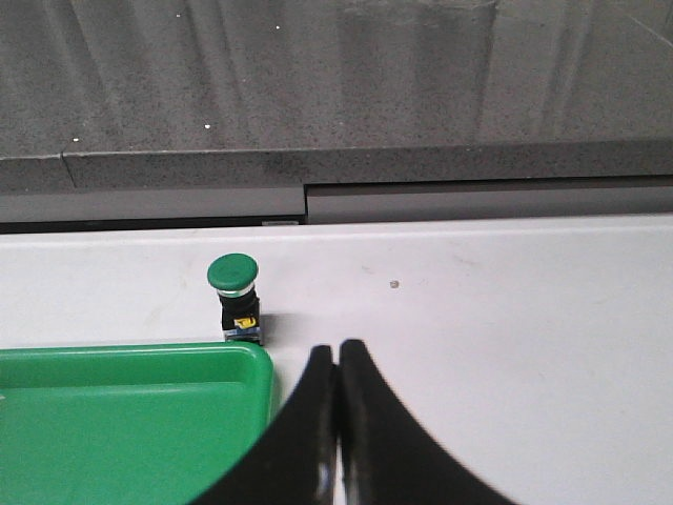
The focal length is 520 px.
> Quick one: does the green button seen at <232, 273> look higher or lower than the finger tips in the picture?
higher
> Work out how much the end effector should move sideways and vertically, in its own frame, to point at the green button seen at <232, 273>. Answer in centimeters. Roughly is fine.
8 left and 9 down
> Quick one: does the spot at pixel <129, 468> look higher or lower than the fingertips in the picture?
lower
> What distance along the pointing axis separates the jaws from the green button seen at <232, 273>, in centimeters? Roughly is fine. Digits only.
26
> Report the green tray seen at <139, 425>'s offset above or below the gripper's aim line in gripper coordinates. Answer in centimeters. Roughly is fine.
19 down
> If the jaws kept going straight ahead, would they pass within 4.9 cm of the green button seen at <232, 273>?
no
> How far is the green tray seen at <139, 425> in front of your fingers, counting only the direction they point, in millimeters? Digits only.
213
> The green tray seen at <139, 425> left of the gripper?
yes
